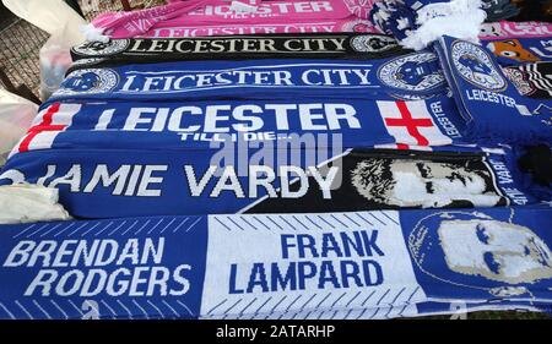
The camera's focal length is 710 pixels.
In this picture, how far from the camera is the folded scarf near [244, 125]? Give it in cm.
139.8 centimetres
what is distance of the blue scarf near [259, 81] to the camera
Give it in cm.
150.4 centimetres
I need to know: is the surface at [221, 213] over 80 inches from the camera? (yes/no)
No
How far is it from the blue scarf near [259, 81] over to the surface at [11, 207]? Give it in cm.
56.9 centimetres
